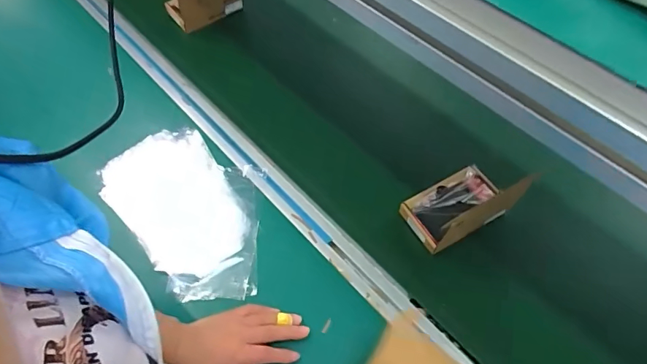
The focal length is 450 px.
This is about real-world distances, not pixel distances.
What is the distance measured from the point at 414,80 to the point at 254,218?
0.358 metres

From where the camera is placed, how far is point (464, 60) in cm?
28.6

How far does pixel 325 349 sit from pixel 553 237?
391mm

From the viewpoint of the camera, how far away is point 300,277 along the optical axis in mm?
604

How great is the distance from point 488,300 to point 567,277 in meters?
0.190

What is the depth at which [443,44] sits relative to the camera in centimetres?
28.9

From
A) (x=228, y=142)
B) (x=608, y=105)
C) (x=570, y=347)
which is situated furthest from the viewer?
(x=228, y=142)

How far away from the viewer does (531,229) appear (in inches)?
27.22

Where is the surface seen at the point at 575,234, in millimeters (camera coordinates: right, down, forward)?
(374, 79, 675)

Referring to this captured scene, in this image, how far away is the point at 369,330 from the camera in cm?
55.3

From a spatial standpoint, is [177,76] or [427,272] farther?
[177,76]

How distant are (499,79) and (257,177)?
0.474 m

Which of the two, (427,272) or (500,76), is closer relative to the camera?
(500,76)

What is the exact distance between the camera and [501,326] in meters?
0.565

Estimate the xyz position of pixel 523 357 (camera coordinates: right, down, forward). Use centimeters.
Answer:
(24.2, 21.2, 54.7)

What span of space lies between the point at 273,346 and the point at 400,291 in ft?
0.587

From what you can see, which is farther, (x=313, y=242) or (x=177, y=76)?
(x=177, y=76)

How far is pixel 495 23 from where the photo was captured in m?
0.252

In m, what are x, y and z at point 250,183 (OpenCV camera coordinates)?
(-0.110, 0.002, 0.687)

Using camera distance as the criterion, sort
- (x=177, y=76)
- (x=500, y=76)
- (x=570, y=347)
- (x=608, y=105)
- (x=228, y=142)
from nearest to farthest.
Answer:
(x=608, y=105)
(x=500, y=76)
(x=570, y=347)
(x=228, y=142)
(x=177, y=76)

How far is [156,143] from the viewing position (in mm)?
743

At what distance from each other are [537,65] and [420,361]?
31.6 cm

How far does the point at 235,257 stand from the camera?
62.5cm
